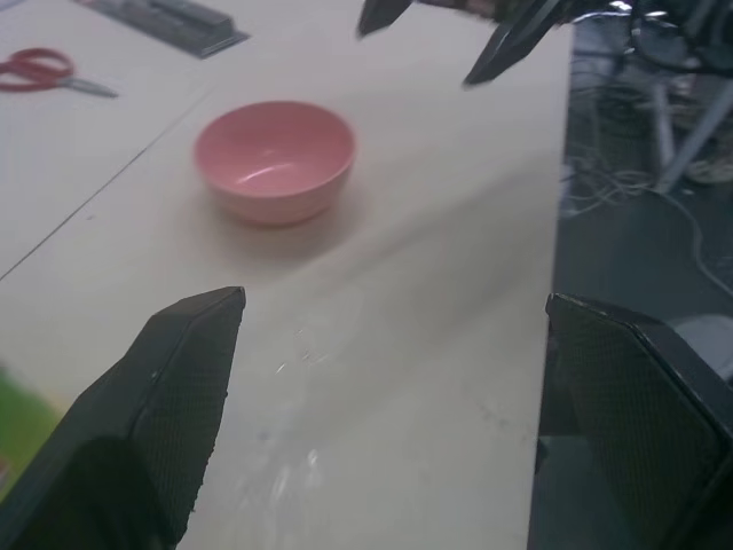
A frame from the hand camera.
(1) I want to know how far the spot at (306, 427) is from the camera. Report lengths in inches. A rough figure will do. Answer in JSON.
Solution: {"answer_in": 11}
(2) Of the spot at (489, 377) and the spot at (384, 252), which is a longer way from the camera? Answer in JSON.
Solution: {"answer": "spot at (384, 252)"}
(3) Estimate how far from the lens the spot at (198, 473) is. Report lengths in inches. A rough figure will do. Answer in JSON.
Solution: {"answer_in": 3}
